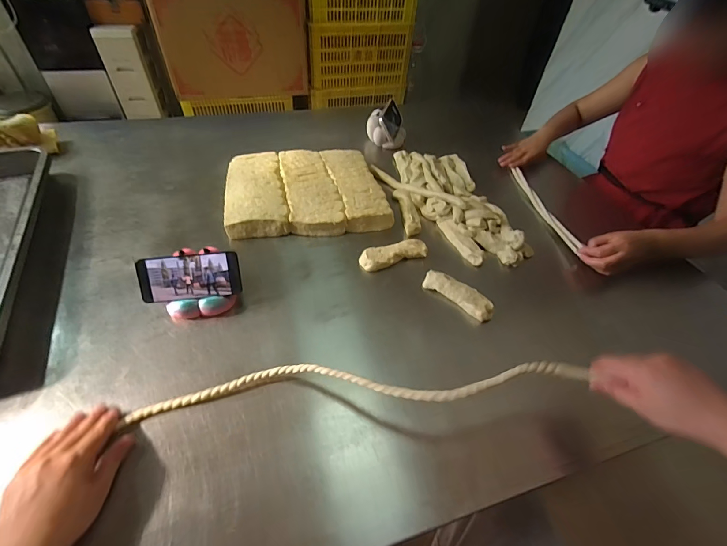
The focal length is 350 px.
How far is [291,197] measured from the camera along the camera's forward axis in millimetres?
786

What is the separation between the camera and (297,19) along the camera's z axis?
1.77 metres

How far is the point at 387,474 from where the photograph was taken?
457 millimetres

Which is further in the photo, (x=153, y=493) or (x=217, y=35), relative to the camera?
(x=217, y=35)

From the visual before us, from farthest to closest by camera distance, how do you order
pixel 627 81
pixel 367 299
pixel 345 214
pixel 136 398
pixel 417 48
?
pixel 417 48 > pixel 627 81 > pixel 345 214 > pixel 367 299 > pixel 136 398

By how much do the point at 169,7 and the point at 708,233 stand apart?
215.9 centimetres

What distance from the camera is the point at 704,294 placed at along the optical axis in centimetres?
73.3

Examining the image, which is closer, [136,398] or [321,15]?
[136,398]

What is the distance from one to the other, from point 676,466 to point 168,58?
247.2cm

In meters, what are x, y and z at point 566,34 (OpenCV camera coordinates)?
(0.953, -1.119, 1.649)

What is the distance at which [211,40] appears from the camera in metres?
1.75

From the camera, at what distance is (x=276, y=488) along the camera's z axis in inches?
17.18

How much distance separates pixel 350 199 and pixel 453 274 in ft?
0.93

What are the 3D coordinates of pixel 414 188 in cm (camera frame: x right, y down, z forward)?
(12.6, -21.0, 87.8)

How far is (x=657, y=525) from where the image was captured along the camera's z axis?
0.82 metres

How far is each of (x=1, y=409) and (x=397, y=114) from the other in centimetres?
108.3

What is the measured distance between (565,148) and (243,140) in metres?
1.52

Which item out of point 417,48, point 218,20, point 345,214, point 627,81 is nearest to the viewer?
point 345,214

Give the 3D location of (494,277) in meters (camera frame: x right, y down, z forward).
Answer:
(0.274, 0.010, 0.731)

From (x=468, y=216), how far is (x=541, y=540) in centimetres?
58.6

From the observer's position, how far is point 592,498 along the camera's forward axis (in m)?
0.92

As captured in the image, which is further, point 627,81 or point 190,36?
point 190,36

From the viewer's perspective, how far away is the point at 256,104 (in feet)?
6.69
